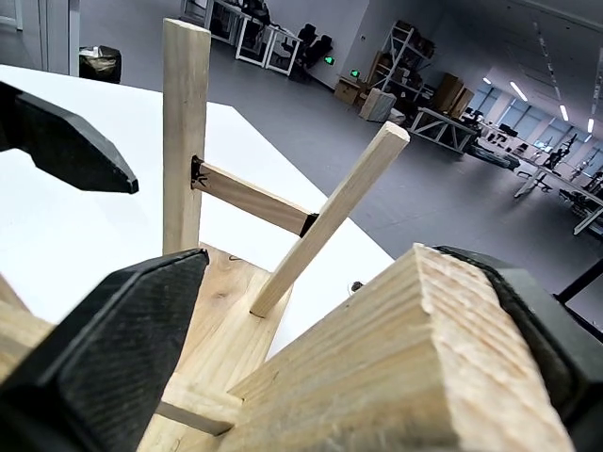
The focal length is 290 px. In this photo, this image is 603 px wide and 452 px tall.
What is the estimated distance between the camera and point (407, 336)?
5.7 centimetres

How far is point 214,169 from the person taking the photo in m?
0.20

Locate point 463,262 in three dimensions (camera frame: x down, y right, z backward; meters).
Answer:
(0.006, 0.039, -0.071)

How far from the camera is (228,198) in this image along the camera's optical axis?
212mm

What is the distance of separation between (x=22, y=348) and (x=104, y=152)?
0.08 m

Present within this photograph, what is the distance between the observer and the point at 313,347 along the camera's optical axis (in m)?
0.10

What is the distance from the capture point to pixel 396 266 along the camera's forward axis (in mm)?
77

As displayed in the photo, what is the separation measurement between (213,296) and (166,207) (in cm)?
12.6

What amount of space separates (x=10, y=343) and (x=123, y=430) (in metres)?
0.05

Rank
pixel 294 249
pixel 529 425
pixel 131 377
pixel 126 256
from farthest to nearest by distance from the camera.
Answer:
pixel 126 256 → pixel 294 249 → pixel 131 377 → pixel 529 425

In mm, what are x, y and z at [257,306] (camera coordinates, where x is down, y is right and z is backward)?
(67, -49, -286)

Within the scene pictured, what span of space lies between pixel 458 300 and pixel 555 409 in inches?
0.88

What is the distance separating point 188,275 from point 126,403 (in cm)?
3.7

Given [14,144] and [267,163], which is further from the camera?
[267,163]

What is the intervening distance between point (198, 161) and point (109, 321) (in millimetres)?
169

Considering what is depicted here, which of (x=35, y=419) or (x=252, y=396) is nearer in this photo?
(x=35, y=419)

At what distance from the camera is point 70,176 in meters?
0.13

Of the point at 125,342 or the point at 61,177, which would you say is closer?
the point at 125,342

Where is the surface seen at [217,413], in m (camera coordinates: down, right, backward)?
(0.065, -0.034, -0.107)

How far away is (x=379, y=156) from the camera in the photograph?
0.568 ft

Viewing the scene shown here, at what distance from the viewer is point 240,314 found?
296 millimetres

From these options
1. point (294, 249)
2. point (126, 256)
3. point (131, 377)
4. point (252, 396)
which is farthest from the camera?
point (126, 256)

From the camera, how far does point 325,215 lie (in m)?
0.20
